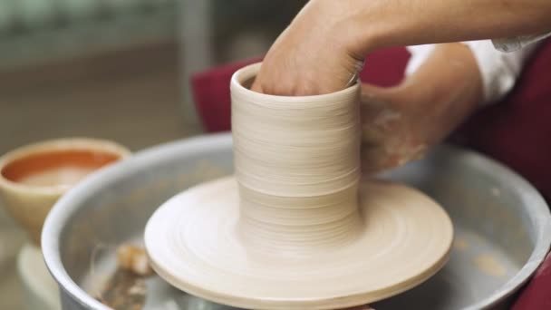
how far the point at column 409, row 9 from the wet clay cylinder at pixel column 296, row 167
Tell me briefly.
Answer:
Roughly 143mm.
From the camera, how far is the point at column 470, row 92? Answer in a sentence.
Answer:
The camera is 973mm from the point at column 470, row 92.
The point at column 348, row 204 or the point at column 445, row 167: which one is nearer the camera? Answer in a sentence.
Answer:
The point at column 348, row 204 is nearer the lens.
